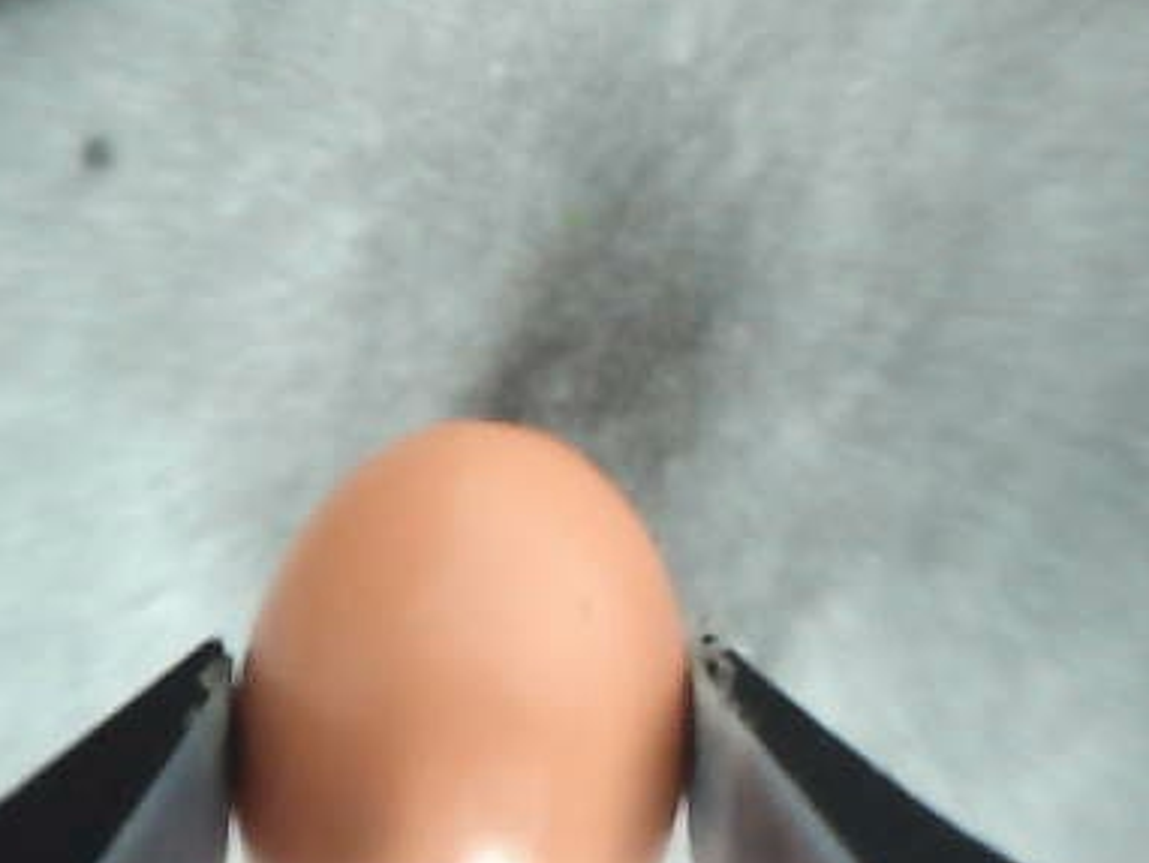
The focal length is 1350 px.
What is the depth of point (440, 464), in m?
0.120
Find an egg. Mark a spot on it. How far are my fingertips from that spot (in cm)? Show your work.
Where the fingertips would meet: at (476, 675), depth: about 13.4 cm
Egg: at (464, 675), depth: about 10.8 cm
Ahead = object depth - fingertip depth = 10.8 - 13.4 = -2.6 cm
Right of the fingertips: about -0.1 cm
Down from the fingertips: about -0.5 cm
Total distance = sqrt(ahead^2 + right^2 + down^2) = sqrt((-2.6)^2 + (-0.1)^2 + (-0.5)^2) = 2.6 cm
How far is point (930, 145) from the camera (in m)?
0.150
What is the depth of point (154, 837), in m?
0.101
